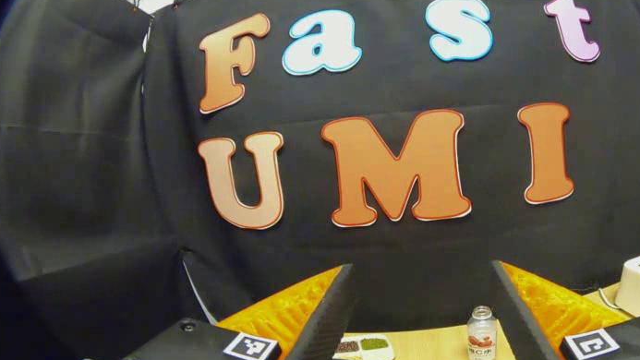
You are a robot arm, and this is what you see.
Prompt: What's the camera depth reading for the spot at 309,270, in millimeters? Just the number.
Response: 834

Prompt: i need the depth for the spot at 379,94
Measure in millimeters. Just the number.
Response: 723

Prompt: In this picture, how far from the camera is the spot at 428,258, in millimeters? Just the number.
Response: 712

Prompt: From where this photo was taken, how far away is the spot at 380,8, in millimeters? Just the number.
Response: 716

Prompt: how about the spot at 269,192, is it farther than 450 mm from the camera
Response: yes

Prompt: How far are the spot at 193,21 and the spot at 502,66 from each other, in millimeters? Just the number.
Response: 1108

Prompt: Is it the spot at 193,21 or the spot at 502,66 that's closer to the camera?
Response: spot at 502,66

